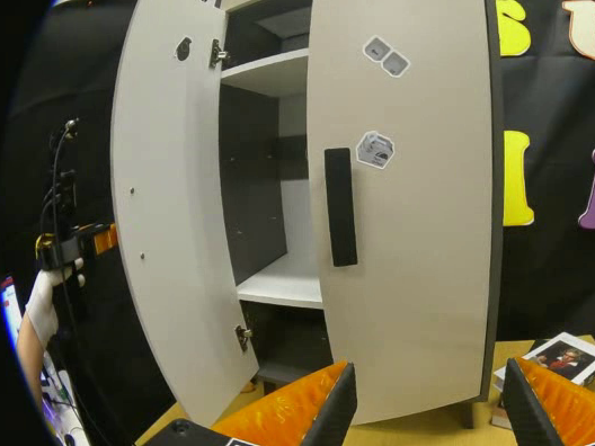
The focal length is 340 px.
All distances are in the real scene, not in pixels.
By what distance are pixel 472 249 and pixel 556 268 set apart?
65.0 cm

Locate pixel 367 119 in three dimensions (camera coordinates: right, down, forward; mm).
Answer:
(84, -155, 427)

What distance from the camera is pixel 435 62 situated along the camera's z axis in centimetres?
38.5

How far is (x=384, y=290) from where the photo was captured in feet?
1.50

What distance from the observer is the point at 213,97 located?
58.9cm

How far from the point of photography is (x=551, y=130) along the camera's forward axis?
0.73 meters

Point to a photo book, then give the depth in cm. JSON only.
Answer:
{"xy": [561, 358], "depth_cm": 47.3}

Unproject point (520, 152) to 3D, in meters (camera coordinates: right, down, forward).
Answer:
(0.607, -0.246, 0.799)

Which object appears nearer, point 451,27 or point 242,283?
point 451,27

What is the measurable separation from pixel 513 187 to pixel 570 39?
0.63 meters

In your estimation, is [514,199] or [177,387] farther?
[514,199]

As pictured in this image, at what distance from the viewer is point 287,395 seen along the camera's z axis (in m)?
0.12

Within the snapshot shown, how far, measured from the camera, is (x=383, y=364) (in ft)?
1.58

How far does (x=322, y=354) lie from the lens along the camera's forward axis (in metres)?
0.67

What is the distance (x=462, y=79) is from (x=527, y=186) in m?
0.62

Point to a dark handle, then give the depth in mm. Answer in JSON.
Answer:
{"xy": [340, 206], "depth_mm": 435}

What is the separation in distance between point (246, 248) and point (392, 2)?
1.869 feet

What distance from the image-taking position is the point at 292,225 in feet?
2.68

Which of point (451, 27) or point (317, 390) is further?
point (451, 27)
